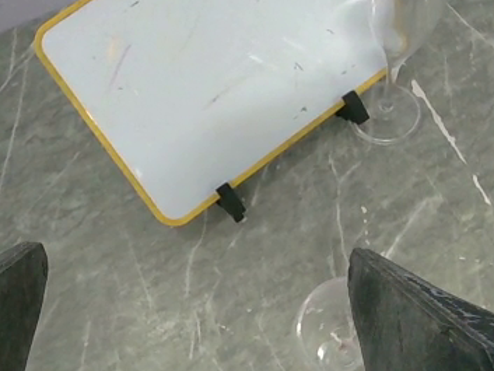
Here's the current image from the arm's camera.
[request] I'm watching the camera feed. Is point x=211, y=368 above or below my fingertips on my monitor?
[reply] below
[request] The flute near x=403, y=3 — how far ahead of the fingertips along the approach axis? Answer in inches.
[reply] 9.8 inches
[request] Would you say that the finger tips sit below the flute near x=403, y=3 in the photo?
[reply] yes
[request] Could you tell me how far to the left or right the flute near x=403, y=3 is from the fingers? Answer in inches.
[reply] 5.2 inches right
